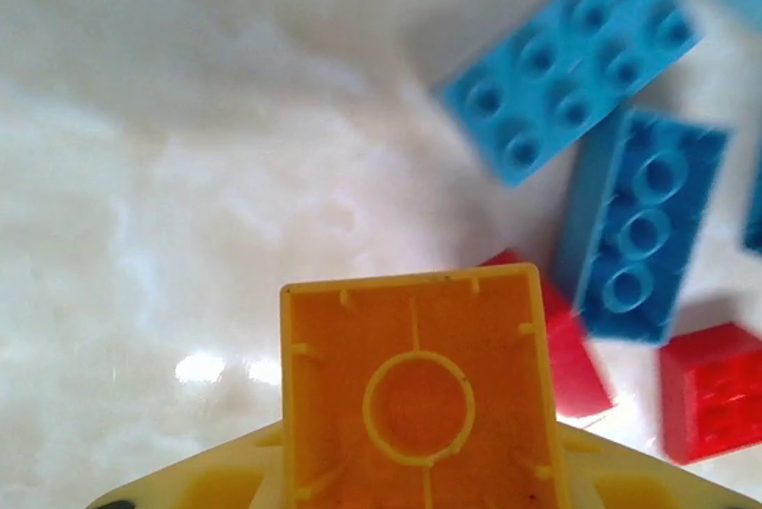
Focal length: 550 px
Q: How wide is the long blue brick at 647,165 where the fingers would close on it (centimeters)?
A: 3.6
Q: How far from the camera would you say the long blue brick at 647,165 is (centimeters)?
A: 14.5
